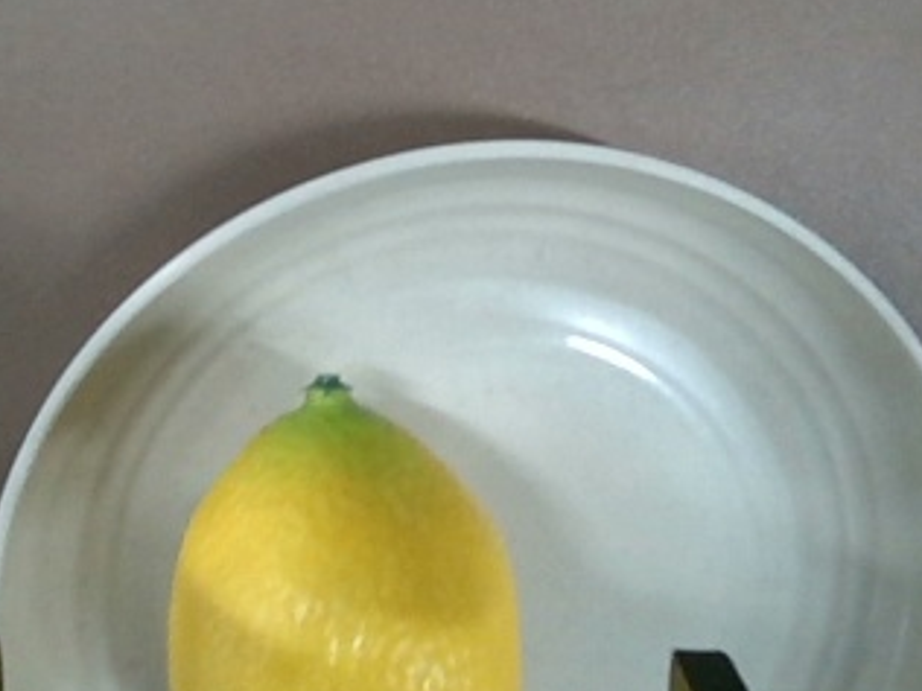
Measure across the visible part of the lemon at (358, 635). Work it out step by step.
Real size ≈ 5.8 cm
Edge pixels: (170, 635), (517, 635)
Size in the image = 517 - 170 = 347 px
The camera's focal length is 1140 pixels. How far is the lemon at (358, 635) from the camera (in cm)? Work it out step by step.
Distance = focal length · real size / size in the image = 1140 · 5.8 / 347 = 19.1 cm
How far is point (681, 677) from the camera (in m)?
0.144
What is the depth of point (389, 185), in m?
0.201
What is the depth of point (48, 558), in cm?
21.3
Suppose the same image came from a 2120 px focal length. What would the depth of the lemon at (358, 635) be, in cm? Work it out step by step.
Distance = focal length · real size / size in the image = 2120 · 5.8 / 347 = 35.4 cm
